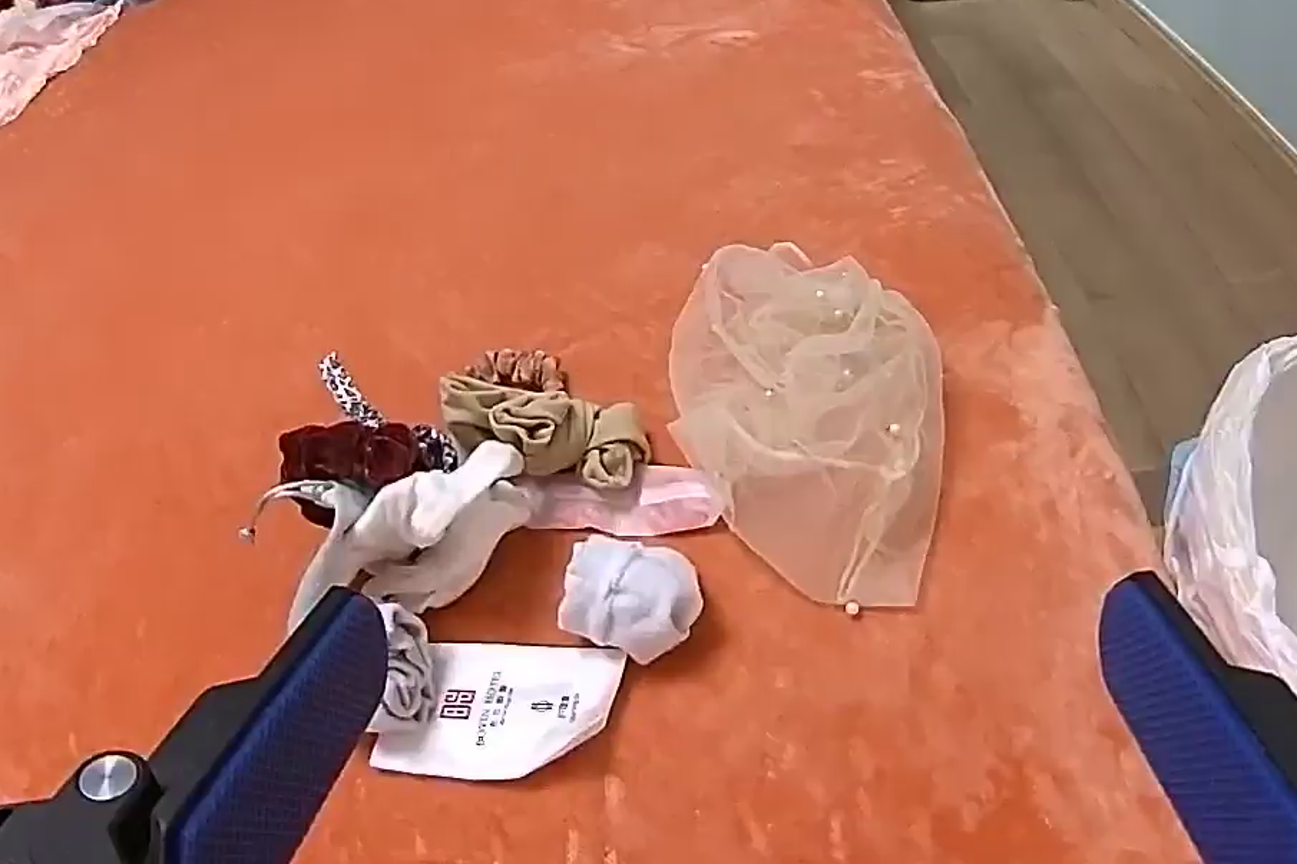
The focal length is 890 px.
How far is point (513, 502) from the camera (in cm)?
40.7
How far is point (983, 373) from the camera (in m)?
0.47
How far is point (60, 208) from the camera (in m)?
0.82
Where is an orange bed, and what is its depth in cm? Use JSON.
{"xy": [477, 201], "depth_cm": 66.3}
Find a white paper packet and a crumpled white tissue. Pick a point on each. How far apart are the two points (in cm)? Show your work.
White paper packet: at (506, 712), depth: about 34.0 cm
Crumpled white tissue: at (631, 598), depth: about 34.7 cm
Offset in the image plane: about 7.6 cm
Depth offset = 34.7 - 34.0 = 0.7 cm
Straight-line distance = sqrt(offset in the image plane^2 + depth offset^2) = sqrt(7.6^2 + 0.7^2) = 7.6 cm
